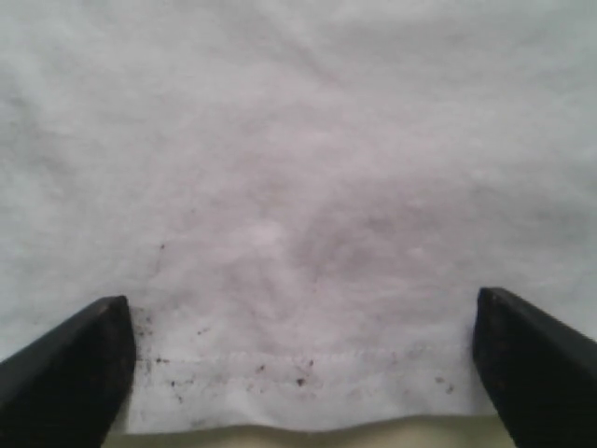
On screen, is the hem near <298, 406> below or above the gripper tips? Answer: below
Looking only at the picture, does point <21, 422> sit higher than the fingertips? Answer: no
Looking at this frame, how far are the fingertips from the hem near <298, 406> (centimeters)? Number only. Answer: 2.1
